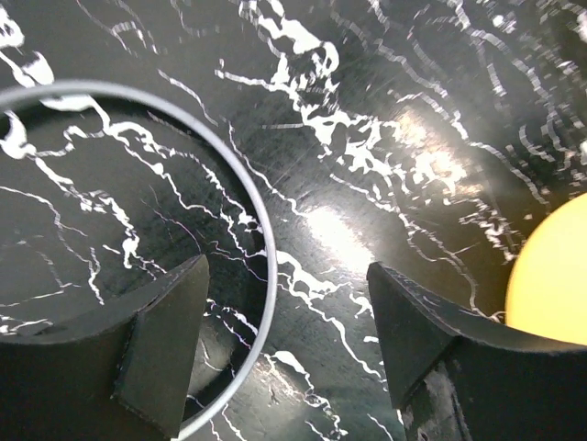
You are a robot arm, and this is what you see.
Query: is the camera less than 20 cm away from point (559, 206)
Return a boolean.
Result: False
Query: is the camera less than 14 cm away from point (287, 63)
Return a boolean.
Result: False
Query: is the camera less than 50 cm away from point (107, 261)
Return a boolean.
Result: True
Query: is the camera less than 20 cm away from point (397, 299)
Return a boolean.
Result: True
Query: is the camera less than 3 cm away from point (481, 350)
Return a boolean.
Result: False
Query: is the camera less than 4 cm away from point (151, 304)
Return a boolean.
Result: False
